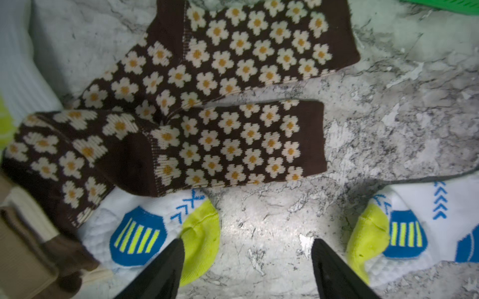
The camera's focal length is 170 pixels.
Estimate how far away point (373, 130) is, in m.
0.177
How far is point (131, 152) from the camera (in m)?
0.129
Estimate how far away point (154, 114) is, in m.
0.158
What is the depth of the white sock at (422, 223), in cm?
17.4
